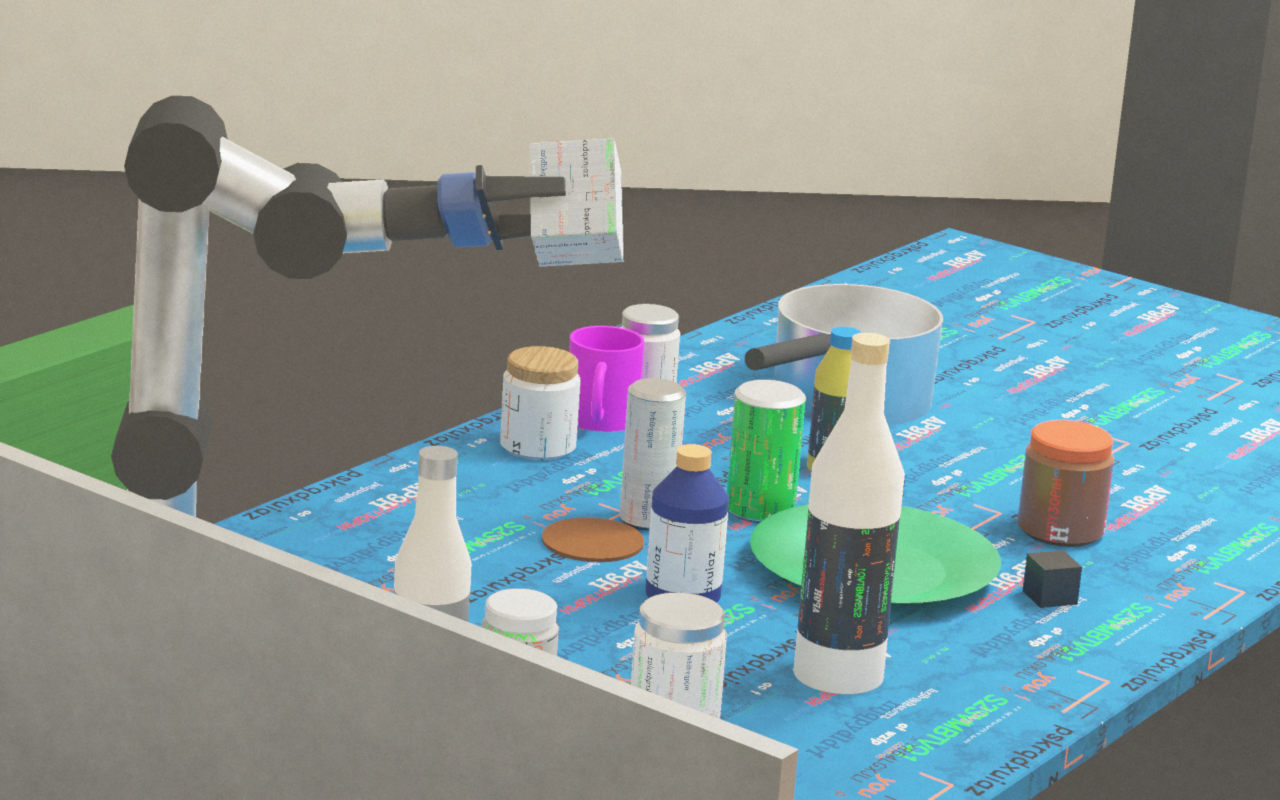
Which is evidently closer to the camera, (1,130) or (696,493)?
(696,493)

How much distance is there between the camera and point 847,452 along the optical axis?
2.604m

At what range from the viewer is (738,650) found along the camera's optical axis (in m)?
2.732

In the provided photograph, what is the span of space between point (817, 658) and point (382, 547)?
448 millimetres

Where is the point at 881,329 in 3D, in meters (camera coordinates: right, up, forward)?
(0.255, 0.074, 3.379)

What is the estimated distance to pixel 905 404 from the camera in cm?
325.8

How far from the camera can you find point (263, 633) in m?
2.472

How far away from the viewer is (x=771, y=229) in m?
6.383

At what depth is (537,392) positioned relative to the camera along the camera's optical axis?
10.084ft

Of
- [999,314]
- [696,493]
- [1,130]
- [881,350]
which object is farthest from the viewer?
[1,130]

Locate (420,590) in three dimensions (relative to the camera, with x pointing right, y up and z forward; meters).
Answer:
(-0.171, -0.149, 2.500)

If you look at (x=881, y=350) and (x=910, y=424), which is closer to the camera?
(x=881, y=350)

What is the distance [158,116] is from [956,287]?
1.328 metres

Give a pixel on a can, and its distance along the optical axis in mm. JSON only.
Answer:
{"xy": [765, 449], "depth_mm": 2965}

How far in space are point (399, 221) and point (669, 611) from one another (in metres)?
0.398

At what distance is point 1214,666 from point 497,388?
2.744 meters

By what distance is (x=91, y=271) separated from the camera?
5.873 metres

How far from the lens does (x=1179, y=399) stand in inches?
133.31
